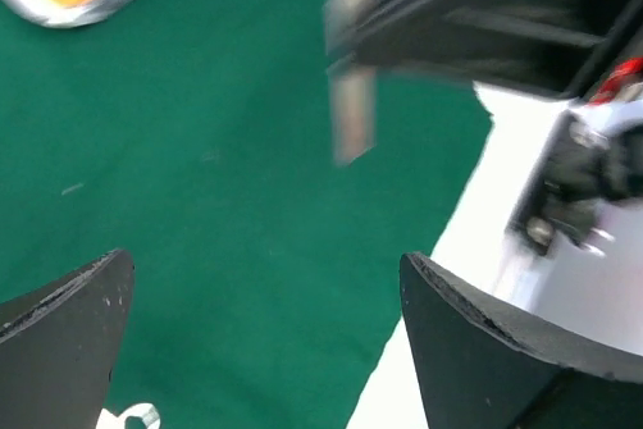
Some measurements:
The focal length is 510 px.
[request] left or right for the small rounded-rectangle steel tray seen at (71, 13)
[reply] Left
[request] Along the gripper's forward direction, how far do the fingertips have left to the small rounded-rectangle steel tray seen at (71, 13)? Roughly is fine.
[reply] 244 millimeters
